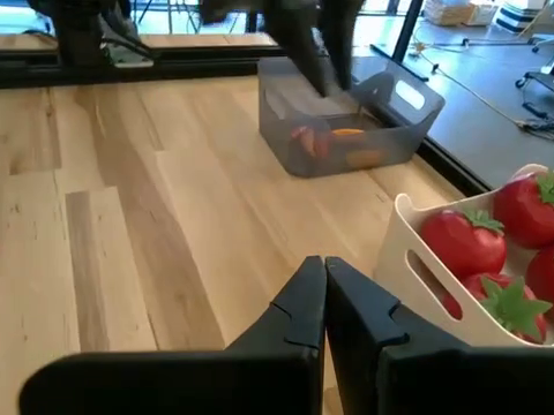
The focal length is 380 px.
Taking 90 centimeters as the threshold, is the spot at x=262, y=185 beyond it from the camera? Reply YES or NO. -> NO
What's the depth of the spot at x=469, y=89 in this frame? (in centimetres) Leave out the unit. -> 311.6
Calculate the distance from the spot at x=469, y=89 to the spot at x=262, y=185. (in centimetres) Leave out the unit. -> 333.4
